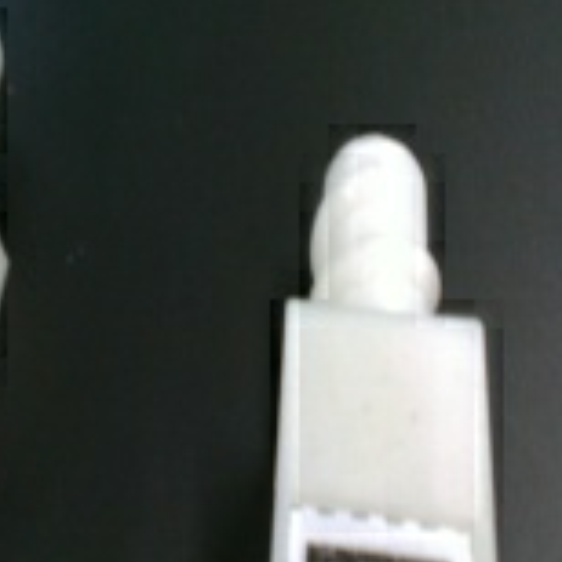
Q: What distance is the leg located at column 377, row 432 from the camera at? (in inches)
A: 3.3 inches
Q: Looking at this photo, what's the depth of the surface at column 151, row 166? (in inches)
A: 5.5 inches
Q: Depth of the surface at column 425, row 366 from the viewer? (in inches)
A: 3.4 inches
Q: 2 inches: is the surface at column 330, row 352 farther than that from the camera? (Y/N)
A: Y
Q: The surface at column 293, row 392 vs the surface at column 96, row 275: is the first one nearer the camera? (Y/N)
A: Y
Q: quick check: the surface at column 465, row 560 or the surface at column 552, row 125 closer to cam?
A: the surface at column 465, row 560
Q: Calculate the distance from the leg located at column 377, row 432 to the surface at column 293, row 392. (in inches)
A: 0.5 inches
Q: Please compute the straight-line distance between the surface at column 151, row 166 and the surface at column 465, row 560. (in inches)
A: 3.6 inches
